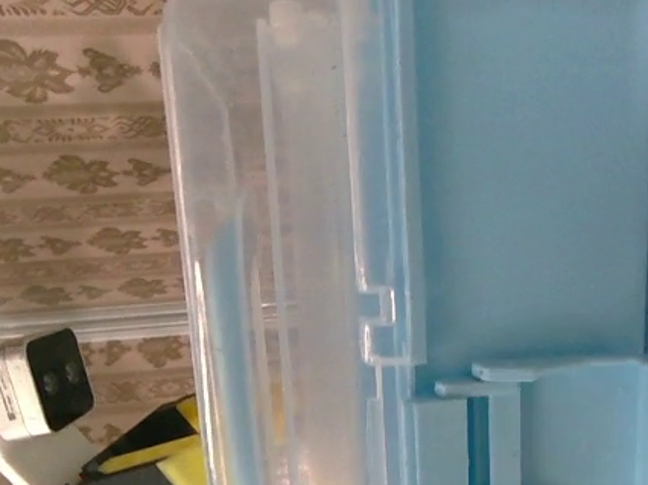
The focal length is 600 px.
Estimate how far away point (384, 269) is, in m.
0.141
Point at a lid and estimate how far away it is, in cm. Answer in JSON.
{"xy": [435, 408], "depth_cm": 14.1}
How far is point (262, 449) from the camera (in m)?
0.157
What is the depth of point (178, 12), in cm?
13.9
